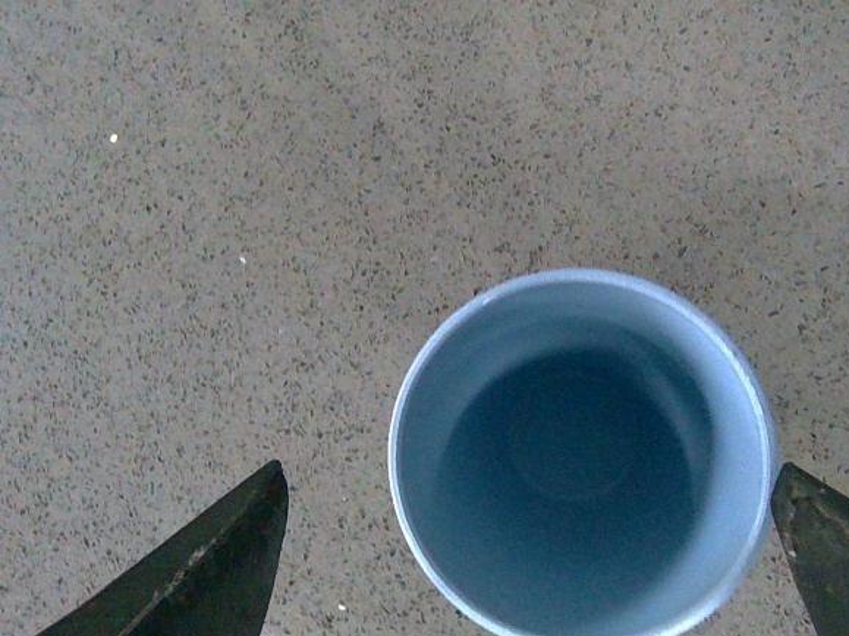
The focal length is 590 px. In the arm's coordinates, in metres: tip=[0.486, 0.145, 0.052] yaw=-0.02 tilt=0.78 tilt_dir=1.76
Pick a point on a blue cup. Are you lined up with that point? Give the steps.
Blue cup: pixel (581, 450)
Going straight down, the gripper lands at: (551, 495)
Error right in the picture: about 0.011 m
Error up in the picture: about 0.016 m
Picture right, in the arm's axes = (cos(yaw), sin(yaw)) = (cos(-0.02), sin(-0.02)) = (1.000, -0.020)
Picture up, in the arm's axes = (-sin(yaw), cos(yaw)) = (0.020, 1.000)
Move = error right * picture right + error up * picture up = 0.011 * (1.000, -0.020) + 0.016 * (0.020, 1.000) = (0.011, 0.016) m
Target = tip + move = (0.486, 0.145) + (0.011, 0.016) = (0.497, 0.161) m
Distance to move = sqrt(0.011^2 + 0.016^2) = 0.019 m
Lined up (within 0.02 m)? 0.019 < 0.02, so yes
